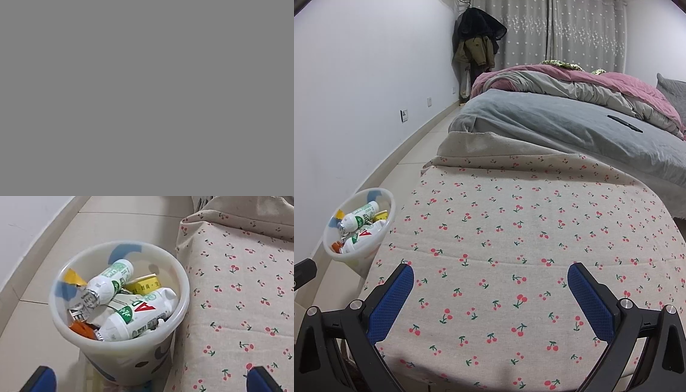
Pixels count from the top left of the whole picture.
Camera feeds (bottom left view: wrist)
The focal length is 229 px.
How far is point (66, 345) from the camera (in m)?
0.573
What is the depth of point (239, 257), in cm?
32.6
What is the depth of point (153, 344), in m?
0.246
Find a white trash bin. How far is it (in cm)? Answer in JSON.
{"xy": [119, 348], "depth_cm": 23.6}
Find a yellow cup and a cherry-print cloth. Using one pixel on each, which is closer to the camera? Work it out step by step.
Yellow cup: pixel (145, 283), depth: about 33.0 cm
Cherry-print cloth: pixel (289, 312), depth: about 26.3 cm
Comparison: 26.3 < 33.0
Closer: cherry-print cloth
